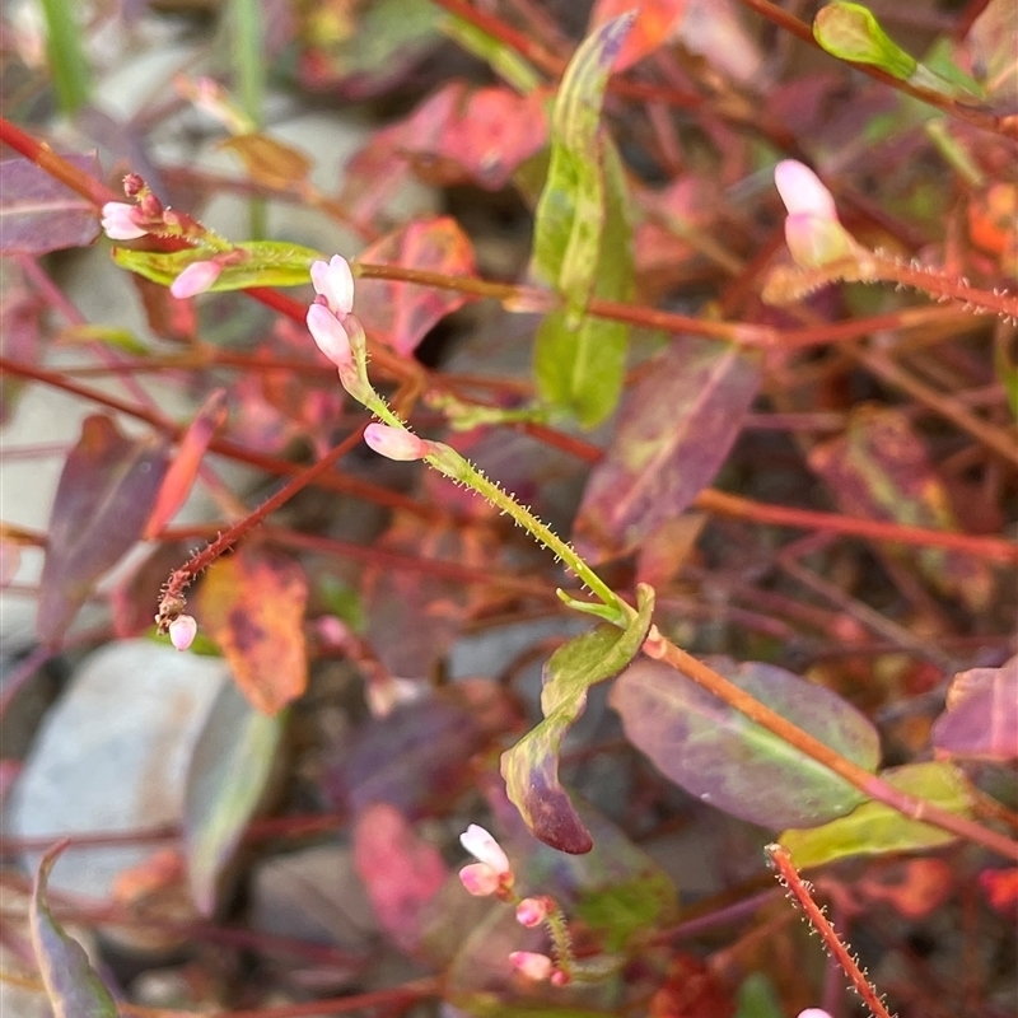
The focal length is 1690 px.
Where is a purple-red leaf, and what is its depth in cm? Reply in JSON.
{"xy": [745, 745], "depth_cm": 14.6}
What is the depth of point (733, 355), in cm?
16.8
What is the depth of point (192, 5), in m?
0.32
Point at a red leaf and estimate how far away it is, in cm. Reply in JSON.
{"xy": [94, 517], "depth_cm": 17.1}
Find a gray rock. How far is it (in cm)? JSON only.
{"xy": [115, 757], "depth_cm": 25.7}
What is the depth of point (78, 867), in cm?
25.5
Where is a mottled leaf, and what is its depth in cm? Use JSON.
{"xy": [589, 339], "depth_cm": 16.8}
